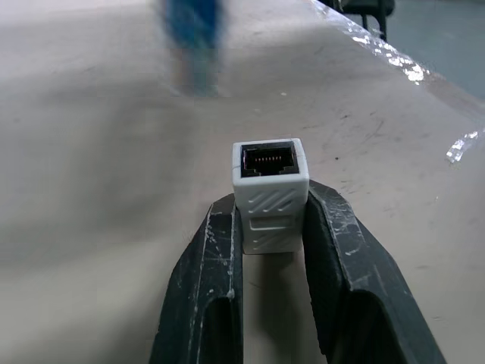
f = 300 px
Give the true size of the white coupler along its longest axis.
36 mm.
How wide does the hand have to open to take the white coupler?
19 mm.
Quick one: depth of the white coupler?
80 mm.
